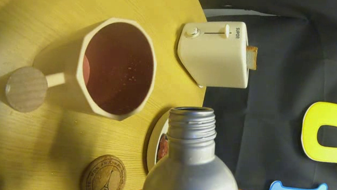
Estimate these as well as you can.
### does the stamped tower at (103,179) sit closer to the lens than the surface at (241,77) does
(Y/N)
Y.

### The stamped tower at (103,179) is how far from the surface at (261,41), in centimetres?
Just about 90.4 cm.

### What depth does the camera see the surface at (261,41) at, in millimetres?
Roughly 769 mm.

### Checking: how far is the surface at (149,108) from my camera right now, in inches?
About 12.8 in.

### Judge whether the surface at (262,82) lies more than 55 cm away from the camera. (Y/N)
Y.

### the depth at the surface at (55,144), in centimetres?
The depth is 14.6 cm.

